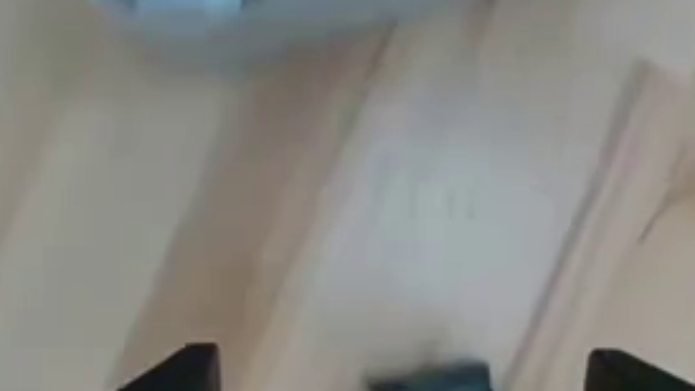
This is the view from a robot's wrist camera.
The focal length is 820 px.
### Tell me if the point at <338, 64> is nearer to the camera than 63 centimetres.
Yes.

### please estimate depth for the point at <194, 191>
Approximately 24.6 centimetres.

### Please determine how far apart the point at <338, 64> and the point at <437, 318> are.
Approximately 8.4 centimetres.

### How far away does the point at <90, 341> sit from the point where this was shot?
Approximately 23.8 centimetres.

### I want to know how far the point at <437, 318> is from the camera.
Approximately 25.6 centimetres.

